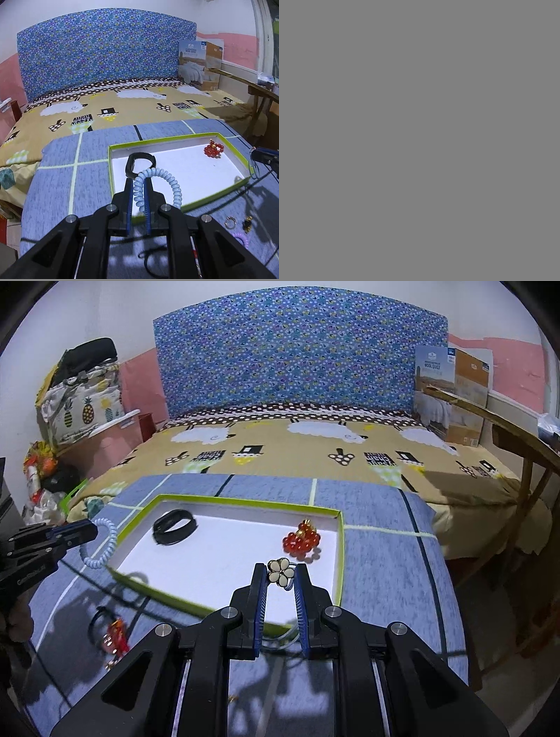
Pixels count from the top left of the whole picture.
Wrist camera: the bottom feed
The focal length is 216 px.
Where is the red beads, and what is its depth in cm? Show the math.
Location: (301, 542)
Edge pixels: (288, 553), (315, 529)
Size in pixels = sqrt((315 - 288)^2 + (553 - 529)^2) = 36 px
True size ≈ 4.1 cm
Distance from the camera = focal length * true size / size in pixels = 216 * 4.1 / 36 = 24.6 cm
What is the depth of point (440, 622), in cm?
15.2
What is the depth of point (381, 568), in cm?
21.6
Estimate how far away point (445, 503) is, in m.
0.41
